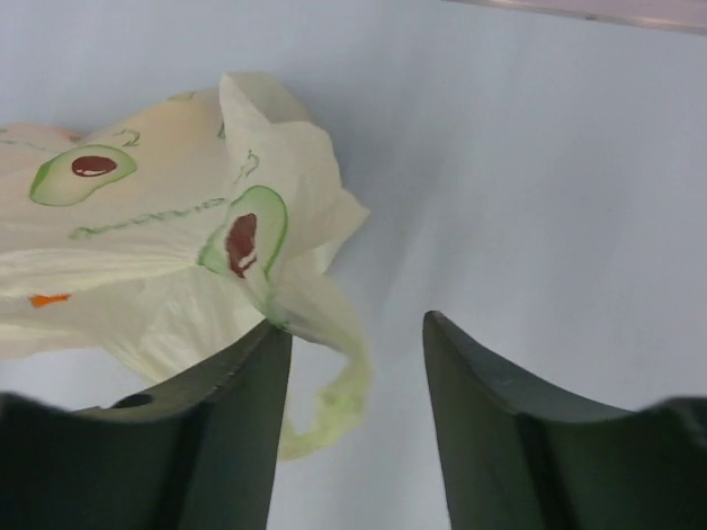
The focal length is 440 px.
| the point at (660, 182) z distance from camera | 324 millimetres |
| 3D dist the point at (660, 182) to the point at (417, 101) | 196 millimetres |
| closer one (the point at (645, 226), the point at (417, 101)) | The point at (645, 226) |
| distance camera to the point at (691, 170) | 320 millimetres |
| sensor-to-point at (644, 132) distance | 330 millimetres |
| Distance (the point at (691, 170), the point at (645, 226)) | 53 millimetres |
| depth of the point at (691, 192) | 318 millimetres |
